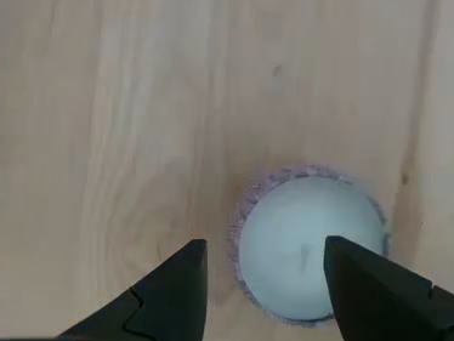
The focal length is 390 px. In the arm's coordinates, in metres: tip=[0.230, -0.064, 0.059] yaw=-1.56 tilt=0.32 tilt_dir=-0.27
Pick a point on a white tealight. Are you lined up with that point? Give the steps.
White tealight: pixel (312, 248)
Where the gripper would land: (247, 231)
Offset right in the picture ≈ 0.024 m
Offset up in the picture ≈ -0.006 m
Picture right, in the arm's axes = (cos(yaw), sin(yaw)) = (cos(-1.56), sin(-1.56)) = (0.011, -1.000)
Picture up, in the arm's axes = (-sin(yaw), cos(yaw)) = (1.000, 0.011)
Move = offset right × picture right + offset up × picture up = 0.024 × (0.011, -1.000) + (-0.006) × (1.000, 0.011) = (-0.006, -0.024) m
Goal = tip + move = (0.230, -0.064) + (-0.006, -0.024) = (0.224, -0.088) m
Distance to move = √((-0.006)² + (-0.024)²) = 0.025 m
Lined up (within 0.02 m)? 0.025 ≥ 0.02, so no
